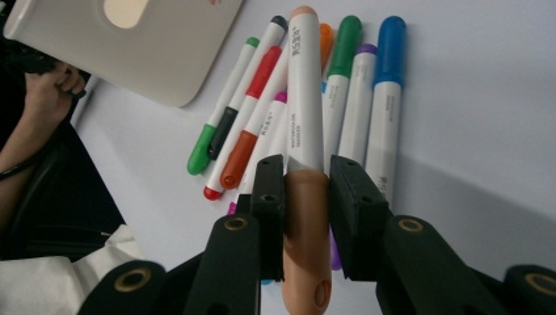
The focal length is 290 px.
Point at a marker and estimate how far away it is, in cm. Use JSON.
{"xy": [199, 160], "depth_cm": 26.1}
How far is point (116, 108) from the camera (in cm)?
45.9
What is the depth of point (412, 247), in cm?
6.0
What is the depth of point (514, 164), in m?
0.13
